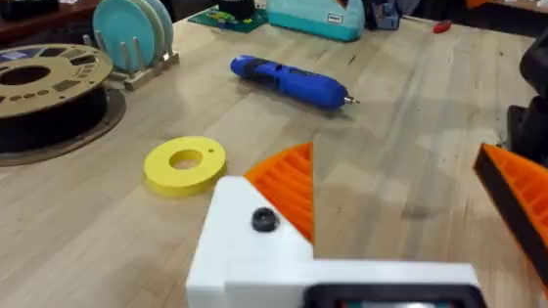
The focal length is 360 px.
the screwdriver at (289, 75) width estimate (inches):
1.8
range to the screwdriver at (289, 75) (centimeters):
53.5
